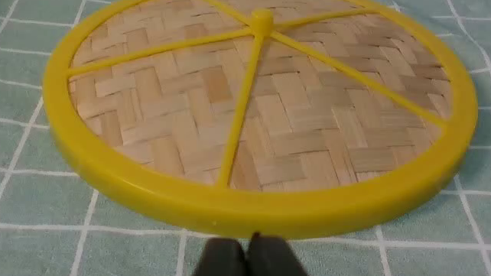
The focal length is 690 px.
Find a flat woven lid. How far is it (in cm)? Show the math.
Pixel: (259, 104)
Endpoints: (46, 109), (477, 109)
Apparent size = 477 − 46 = 431 px
Real size ≈ 23.6 cm
Depth = focal length × real size ÷ apparent size = 690 × 23.6 ÷ 431 = 37.8 cm
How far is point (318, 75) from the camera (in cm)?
38.6
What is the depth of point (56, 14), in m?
0.50
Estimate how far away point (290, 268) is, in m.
0.10
